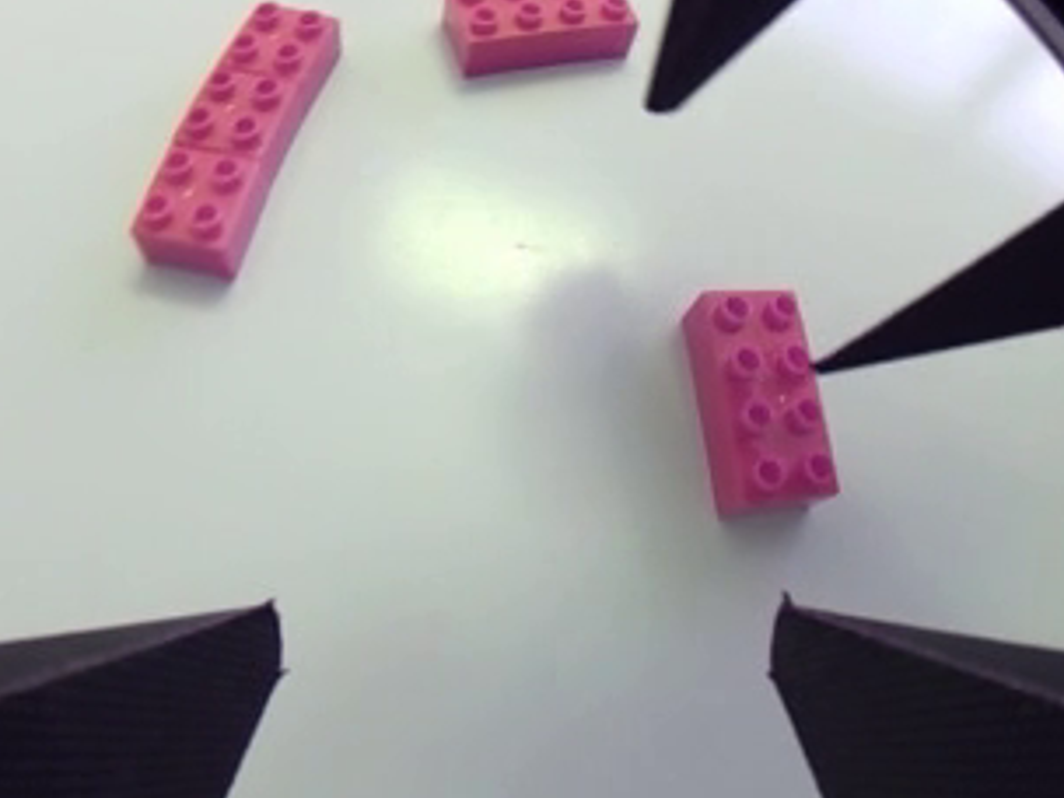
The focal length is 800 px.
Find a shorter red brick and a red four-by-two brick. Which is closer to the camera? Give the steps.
Shorter red brick: at (540, 12), depth ~ 24.3 cm
Red four-by-two brick: at (757, 400), depth ~ 21.1 cm
Comparison: 21.1 < 24.3
Closer: red four-by-two brick
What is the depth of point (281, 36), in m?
0.231
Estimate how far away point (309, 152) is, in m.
0.241
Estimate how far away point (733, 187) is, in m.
0.259
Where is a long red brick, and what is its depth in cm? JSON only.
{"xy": [236, 138], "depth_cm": 21.4}
